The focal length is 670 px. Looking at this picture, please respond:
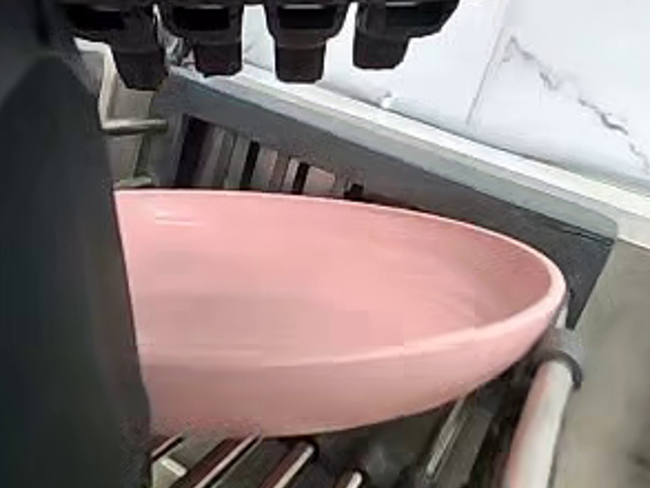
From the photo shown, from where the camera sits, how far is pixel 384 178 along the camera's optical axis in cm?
27.5

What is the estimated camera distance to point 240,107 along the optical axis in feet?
0.986

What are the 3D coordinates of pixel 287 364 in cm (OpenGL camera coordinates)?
(-0.6, -1.8, -10.5)

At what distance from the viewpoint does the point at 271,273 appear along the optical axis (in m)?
0.236

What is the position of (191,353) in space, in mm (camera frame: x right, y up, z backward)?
(-20, -16, -101)

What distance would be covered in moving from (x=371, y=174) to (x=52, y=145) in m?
0.226

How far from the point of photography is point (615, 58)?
0.373 meters

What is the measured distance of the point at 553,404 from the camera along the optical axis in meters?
0.129

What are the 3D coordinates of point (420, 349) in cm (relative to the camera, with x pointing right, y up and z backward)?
(1.5, -1.7, -11.5)

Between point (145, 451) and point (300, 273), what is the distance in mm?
156

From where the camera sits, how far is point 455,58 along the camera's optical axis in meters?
0.406

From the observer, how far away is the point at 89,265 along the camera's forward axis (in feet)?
0.206

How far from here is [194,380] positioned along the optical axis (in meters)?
0.101

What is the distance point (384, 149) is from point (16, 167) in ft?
0.806

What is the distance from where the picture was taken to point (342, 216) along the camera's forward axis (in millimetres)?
247
